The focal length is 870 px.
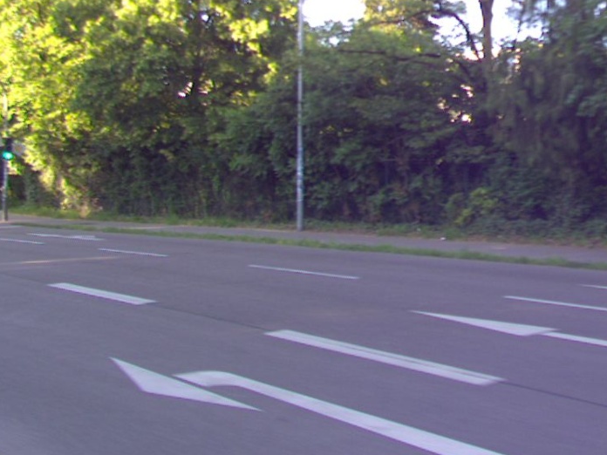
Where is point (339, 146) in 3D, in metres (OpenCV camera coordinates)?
(0.98, -2.06, 23.10)

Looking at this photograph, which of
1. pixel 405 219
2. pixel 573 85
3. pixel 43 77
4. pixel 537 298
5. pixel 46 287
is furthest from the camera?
pixel 43 77

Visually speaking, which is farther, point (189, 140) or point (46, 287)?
point (189, 140)

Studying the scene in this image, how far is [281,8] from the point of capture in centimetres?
3089

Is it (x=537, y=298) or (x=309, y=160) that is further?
(x=309, y=160)

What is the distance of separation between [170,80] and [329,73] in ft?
31.9

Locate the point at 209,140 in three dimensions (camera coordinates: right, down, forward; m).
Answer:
(-3.06, -2.91, 31.02)

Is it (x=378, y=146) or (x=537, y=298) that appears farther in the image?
(x=378, y=146)

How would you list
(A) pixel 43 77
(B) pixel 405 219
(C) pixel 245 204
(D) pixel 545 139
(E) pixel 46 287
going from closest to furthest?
1. (E) pixel 46 287
2. (D) pixel 545 139
3. (B) pixel 405 219
4. (C) pixel 245 204
5. (A) pixel 43 77

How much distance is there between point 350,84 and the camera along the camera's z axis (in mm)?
25124

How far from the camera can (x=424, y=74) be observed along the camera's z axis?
23532mm

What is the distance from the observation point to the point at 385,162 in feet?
79.1

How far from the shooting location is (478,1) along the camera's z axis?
22.5m

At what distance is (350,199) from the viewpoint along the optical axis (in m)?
24.9

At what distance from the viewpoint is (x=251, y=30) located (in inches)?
1171

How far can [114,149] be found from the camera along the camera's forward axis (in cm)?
3472

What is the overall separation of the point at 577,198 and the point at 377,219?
6577mm

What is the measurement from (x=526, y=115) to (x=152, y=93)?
1645cm

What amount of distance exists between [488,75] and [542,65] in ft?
10.8

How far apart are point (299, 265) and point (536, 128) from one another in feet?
22.0

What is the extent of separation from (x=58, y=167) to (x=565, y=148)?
28630mm

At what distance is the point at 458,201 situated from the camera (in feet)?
68.2

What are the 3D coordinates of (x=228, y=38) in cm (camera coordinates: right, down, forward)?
(-259, -655, 3192)
